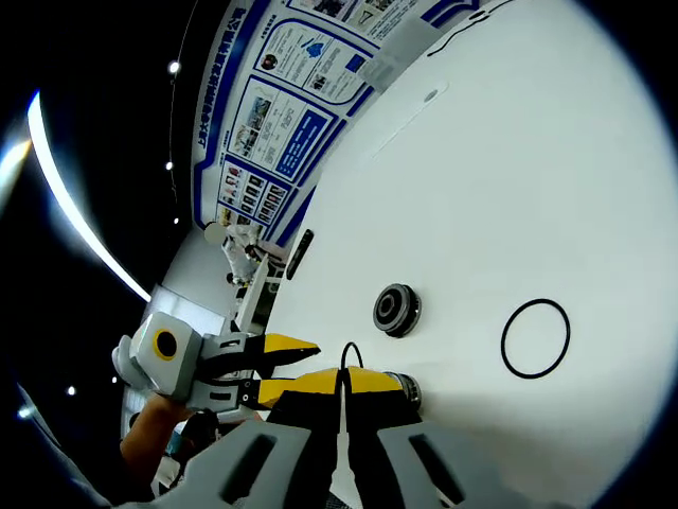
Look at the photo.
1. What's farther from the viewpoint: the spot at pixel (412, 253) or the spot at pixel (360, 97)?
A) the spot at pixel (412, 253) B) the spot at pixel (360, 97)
B
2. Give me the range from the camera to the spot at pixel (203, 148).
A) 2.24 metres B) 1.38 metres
A
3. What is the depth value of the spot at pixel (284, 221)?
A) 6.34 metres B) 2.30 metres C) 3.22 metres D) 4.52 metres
C
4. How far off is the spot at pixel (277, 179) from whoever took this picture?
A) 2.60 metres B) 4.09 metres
A
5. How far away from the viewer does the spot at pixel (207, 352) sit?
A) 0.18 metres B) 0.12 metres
A
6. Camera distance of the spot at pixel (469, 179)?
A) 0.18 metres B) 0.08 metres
A
